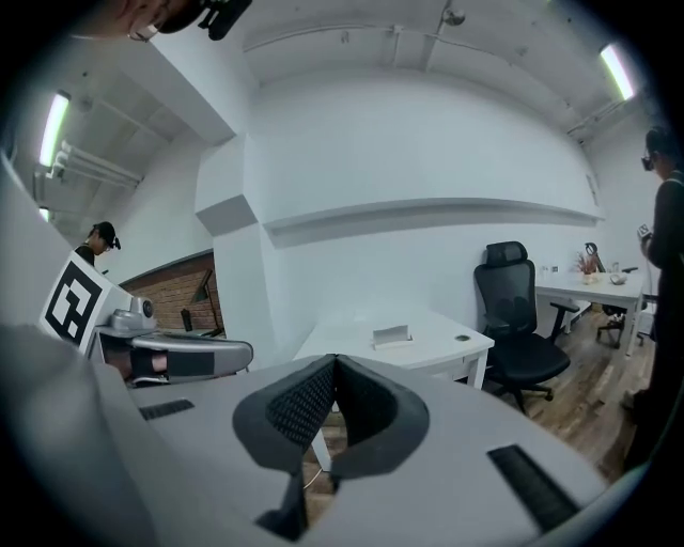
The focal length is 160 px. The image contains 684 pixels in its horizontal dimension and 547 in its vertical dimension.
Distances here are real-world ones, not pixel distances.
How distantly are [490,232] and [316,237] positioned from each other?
4.309ft

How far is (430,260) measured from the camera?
1.011m

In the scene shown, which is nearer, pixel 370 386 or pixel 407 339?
pixel 370 386

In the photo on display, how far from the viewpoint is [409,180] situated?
33.85 inches

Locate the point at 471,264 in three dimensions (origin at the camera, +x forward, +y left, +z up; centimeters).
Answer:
(98.1, -94.4, 6.7)

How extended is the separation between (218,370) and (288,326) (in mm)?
1059

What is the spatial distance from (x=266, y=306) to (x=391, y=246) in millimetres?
873

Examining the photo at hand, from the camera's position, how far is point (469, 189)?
2.718ft

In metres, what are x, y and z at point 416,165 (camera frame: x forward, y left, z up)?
(0.855, -0.474, 0.687)

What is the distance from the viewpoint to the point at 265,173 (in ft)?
3.035

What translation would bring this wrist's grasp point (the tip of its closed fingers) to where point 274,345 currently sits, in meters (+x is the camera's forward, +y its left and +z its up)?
(0.797, 0.405, -0.390)

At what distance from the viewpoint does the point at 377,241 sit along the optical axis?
3.406 ft

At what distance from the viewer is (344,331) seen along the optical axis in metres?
0.870

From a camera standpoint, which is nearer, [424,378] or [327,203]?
[424,378]

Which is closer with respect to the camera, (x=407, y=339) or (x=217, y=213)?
(x=407, y=339)

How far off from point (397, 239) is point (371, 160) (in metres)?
0.533

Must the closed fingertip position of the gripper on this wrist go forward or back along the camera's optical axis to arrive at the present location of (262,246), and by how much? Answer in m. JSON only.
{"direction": "forward", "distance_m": 0.812}

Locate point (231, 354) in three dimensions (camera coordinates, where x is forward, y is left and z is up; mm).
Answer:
(116, 95, -70)

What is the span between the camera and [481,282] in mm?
923

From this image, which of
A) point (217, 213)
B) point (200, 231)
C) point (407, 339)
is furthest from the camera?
point (200, 231)

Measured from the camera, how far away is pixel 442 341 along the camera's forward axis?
560mm

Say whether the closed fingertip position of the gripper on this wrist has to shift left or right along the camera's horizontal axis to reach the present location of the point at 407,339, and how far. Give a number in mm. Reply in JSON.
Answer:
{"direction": "right", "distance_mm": 293}

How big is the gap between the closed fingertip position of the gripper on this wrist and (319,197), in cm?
95.1

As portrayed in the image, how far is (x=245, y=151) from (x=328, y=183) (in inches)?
22.31

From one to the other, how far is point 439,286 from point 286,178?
1.240 meters

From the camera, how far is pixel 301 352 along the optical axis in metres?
0.659

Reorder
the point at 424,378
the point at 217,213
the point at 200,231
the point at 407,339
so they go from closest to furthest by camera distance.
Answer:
the point at 424,378 → the point at 407,339 → the point at 217,213 → the point at 200,231
